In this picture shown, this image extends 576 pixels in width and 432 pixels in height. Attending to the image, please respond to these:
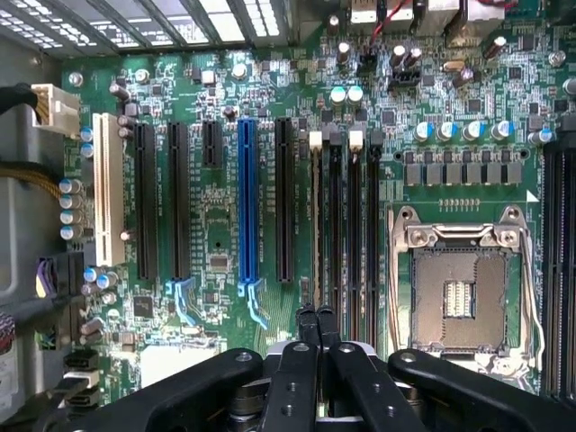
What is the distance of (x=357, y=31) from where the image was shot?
189 millimetres

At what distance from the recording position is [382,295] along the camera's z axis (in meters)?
0.196

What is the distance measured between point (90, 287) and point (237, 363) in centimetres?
14.3

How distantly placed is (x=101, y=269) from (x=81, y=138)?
78mm

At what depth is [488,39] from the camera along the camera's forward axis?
187 millimetres

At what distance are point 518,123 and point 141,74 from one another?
212mm

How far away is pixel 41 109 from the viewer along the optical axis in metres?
0.180

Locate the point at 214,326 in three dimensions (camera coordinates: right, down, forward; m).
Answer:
(-0.043, 0.063, 0.208)

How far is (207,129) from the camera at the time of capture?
0.639 ft

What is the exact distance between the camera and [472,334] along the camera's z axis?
0.630 feet

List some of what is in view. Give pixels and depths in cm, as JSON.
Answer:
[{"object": "empty processor socket", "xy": [459, 292], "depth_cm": 19.3}]

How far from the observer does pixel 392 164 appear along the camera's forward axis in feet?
0.639

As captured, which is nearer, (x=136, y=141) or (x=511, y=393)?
(x=511, y=393)

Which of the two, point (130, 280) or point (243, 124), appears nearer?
point (243, 124)

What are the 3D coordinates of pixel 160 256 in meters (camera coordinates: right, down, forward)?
(-0.075, 0.022, 0.209)

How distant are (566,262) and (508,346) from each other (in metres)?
0.054

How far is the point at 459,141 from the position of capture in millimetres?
191
